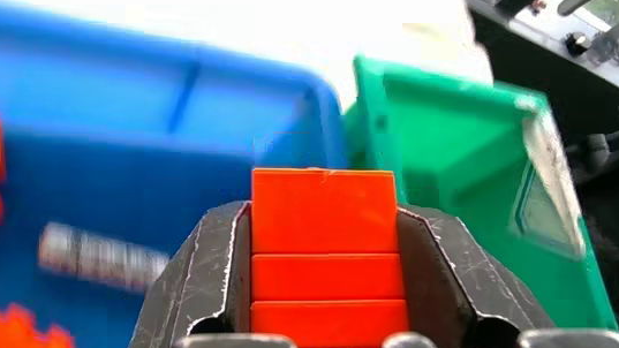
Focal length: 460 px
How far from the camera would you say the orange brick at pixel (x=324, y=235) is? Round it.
about 0.09 m
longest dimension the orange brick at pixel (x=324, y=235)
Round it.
about 0.03 m
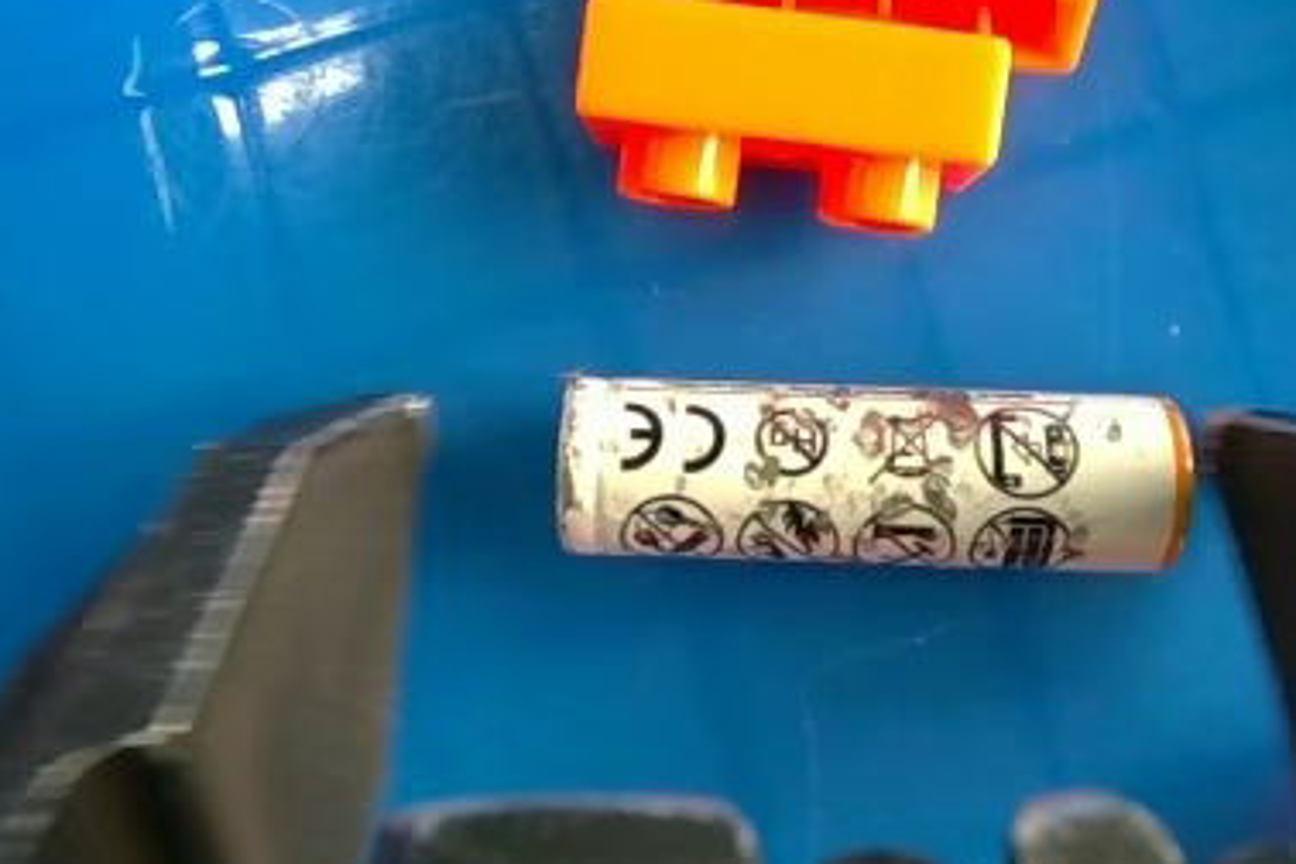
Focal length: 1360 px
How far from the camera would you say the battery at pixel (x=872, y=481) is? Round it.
about 0.10 m
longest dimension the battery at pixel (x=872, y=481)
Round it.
about 0.05 m
